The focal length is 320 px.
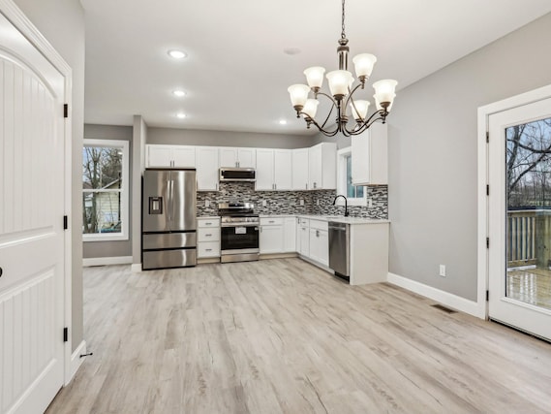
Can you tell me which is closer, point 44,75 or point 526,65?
point 44,75

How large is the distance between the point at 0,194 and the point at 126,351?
1.61m

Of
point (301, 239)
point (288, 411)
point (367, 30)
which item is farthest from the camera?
point (301, 239)

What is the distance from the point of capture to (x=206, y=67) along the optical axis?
3.56 metres

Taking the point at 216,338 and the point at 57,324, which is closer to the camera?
the point at 57,324

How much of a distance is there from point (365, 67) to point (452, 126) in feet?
5.69

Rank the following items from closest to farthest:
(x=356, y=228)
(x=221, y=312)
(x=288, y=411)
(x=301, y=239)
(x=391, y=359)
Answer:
(x=288, y=411)
(x=391, y=359)
(x=221, y=312)
(x=356, y=228)
(x=301, y=239)

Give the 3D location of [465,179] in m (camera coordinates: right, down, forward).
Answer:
(1.95, -0.28, 3.20)

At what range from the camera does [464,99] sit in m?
3.20

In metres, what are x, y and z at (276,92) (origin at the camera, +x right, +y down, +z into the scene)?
(0.02, -1.54, 4.32)

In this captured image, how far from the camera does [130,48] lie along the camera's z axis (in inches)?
124

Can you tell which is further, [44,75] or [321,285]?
[321,285]

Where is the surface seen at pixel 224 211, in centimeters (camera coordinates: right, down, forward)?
(-102, 10, 648)

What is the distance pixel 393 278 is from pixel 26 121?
13.7 feet

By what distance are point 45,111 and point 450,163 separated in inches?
139

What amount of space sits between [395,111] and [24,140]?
402cm

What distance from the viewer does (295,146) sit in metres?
7.09

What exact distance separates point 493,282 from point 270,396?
236 cm

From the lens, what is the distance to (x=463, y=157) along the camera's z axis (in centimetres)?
323

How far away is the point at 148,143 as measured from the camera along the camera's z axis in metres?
6.18

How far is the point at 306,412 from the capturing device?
1741 millimetres

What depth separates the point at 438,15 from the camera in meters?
2.48

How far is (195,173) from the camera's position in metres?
5.74
